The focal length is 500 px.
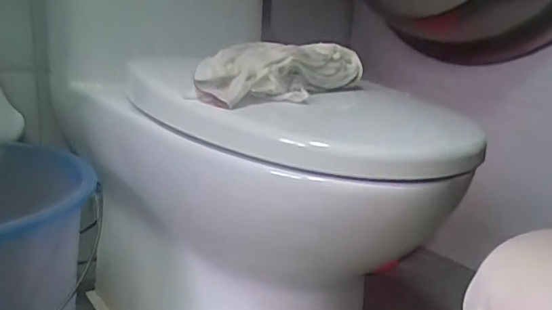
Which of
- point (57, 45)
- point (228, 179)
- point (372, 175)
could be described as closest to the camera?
point (372, 175)

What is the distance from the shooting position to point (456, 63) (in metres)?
1.12

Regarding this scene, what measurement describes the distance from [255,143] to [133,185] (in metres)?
0.29

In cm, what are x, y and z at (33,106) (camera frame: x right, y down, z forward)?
(-43.6, -8.7, 90.0)

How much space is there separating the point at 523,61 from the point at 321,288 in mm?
745

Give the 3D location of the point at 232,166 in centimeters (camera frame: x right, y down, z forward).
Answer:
(-4.3, 1.1, 49.5)

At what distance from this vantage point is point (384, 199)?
46.2 cm

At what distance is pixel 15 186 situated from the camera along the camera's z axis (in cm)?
73.6

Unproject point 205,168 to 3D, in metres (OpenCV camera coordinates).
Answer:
(-0.074, 0.014, 0.529)

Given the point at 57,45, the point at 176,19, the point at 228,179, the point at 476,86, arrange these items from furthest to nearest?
the point at 476,86
the point at 57,45
the point at 176,19
the point at 228,179

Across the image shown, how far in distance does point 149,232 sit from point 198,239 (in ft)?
0.44

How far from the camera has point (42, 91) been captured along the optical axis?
89.5 centimetres

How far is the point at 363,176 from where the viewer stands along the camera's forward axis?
436mm

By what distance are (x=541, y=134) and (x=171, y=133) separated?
86.6 centimetres

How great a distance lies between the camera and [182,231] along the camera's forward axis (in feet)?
2.06

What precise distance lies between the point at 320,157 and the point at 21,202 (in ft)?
1.71

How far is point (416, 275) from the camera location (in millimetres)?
1100

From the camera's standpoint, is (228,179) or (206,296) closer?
(228,179)

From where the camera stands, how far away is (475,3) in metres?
0.98

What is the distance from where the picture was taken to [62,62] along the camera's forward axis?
0.85m

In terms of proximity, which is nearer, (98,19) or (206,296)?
(206,296)

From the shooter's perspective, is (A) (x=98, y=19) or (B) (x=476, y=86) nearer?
(A) (x=98, y=19)

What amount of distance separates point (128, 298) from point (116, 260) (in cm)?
7.1
